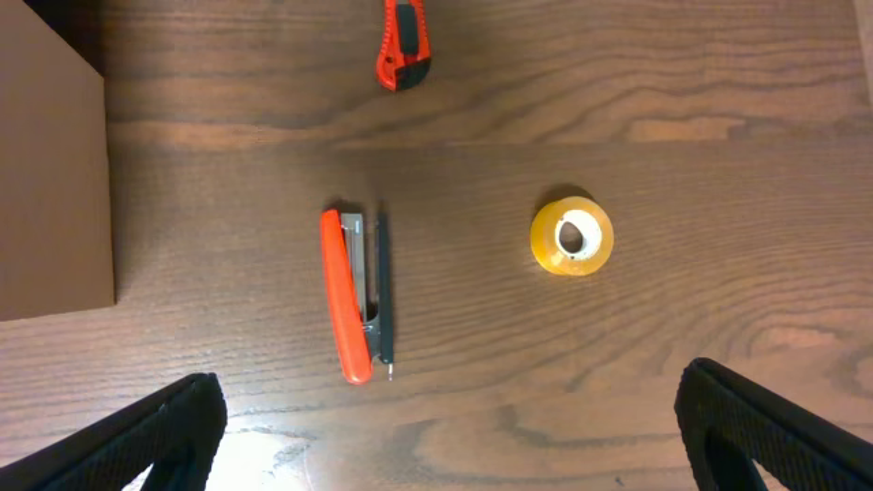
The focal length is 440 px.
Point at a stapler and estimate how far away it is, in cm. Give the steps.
Location: (362, 332)
Endpoints: (354, 213), (363, 382)
Size in pixels = sqrt((363 - 354)^2 + (382 - 213)^2) = 169 px
True size: about 10.3 cm
Depth = focal length * true size / size in pixels = 440 * 10.3 / 169 = 26.8 cm
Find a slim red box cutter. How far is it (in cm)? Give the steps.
Location: (404, 53)
Endpoints: (382, 45), (428, 45)
Size in pixels = 428 - 382 = 46 px
True size: about 3.1 cm
Depth = focal length * true size / size in pixels = 440 * 3.1 / 46 = 29.7 cm
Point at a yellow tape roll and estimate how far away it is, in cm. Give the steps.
Location: (577, 212)
Endpoints: (531, 235), (613, 235)
Size in pixels = 613 - 531 = 82 px
True size: about 5.8 cm
Depth = focal length * true size / size in pixels = 440 * 5.8 / 82 = 31.1 cm
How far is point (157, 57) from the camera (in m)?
0.265
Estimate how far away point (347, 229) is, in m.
0.276
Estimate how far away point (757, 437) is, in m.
0.064
